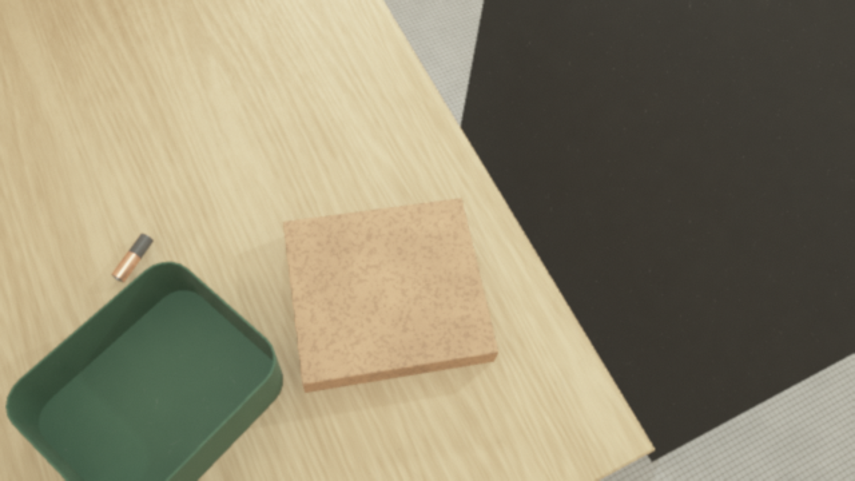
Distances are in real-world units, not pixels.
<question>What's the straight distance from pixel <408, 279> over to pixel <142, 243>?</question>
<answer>Around 0.26 meters.</answer>
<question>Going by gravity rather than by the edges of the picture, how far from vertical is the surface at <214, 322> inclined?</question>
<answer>Around 89°.</answer>
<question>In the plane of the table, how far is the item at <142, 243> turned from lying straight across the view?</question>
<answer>Around 65°.</answer>
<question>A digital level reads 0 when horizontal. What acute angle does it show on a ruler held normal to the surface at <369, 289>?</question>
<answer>Around 90°.</answer>
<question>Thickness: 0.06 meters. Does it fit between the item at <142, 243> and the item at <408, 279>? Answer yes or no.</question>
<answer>Yes.</answer>
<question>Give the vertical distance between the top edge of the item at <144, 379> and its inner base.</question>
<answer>Around 0.06 meters.</answer>
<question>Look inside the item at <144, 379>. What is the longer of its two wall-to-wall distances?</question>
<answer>Around 0.18 meters.</answer>
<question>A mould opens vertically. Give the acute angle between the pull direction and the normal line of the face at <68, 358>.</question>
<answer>Around 90°.</answer>
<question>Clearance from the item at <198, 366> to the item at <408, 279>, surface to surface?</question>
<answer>Around 0.02 meters.</answer>
